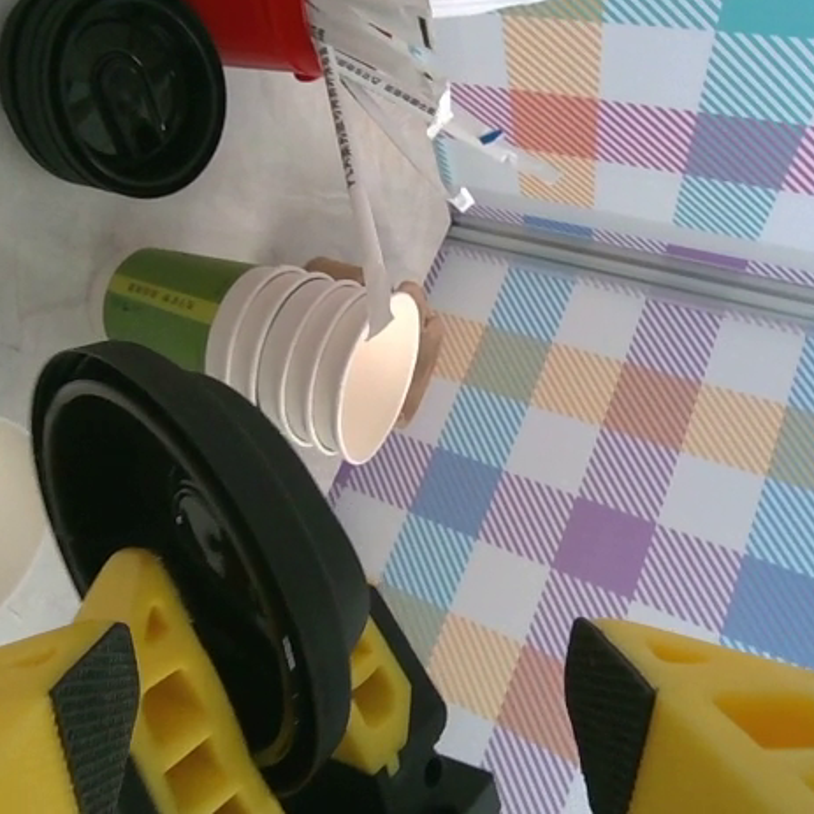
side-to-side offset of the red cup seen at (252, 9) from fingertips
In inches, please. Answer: Roughly 1.6 in left for the red cup seen at (252, 9).
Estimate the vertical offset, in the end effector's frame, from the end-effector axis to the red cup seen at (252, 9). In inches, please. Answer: The gripper's vertical error to the red cup seen at (252, 9), expressed in its own frame, is 3.6 in up.
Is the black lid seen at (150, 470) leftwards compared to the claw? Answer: Yep.
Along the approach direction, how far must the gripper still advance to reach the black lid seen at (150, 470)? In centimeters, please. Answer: Approximately 4.1 cm.
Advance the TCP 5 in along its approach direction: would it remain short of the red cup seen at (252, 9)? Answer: Yep.
